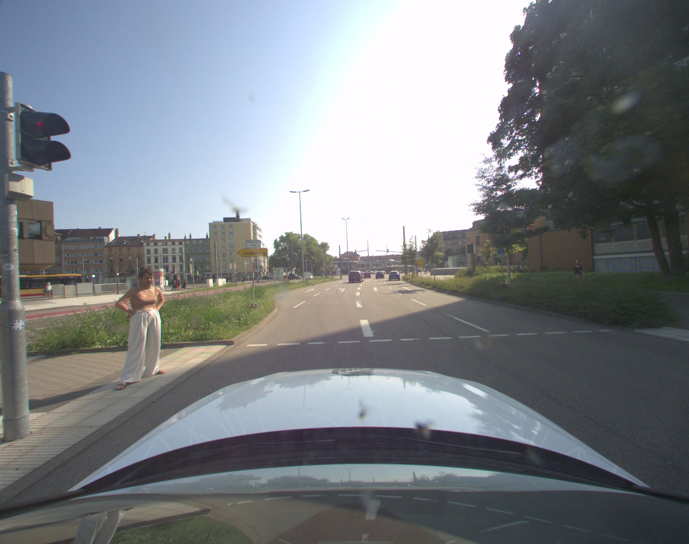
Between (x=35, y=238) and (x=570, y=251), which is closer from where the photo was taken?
(x=35, y=238)

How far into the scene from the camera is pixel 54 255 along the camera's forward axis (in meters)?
19.5

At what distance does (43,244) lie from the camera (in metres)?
19.0

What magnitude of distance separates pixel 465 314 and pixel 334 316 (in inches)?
179

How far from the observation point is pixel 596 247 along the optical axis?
2456cm

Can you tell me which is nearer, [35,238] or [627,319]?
[627,319]

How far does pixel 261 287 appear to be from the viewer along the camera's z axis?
1929 centimetres

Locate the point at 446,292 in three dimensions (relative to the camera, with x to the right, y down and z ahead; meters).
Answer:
(6.61, 1.51, 17.60)

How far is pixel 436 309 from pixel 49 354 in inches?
425

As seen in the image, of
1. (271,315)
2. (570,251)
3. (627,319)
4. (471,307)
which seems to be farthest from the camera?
(570,251)

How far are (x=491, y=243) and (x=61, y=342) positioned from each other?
558 inches

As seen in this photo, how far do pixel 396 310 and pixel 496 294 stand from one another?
4.98 m

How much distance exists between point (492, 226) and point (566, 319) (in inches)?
207

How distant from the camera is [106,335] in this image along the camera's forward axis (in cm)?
596

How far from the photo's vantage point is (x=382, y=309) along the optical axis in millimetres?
10540

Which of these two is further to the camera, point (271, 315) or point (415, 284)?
point (415, 284)

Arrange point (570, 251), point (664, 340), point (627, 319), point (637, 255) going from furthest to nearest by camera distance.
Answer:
point (570, 251) → point (637, 255) → point (627, 319) → point (664, 340)

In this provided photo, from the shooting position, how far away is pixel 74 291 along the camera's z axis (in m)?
26.2

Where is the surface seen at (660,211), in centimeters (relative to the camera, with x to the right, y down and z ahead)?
(1507, -282, 1248)

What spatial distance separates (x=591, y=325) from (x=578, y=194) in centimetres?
971

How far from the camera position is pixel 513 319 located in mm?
7837

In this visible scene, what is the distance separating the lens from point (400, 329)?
690cm

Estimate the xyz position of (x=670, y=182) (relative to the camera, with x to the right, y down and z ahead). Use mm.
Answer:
(11799, -3197, 9480)
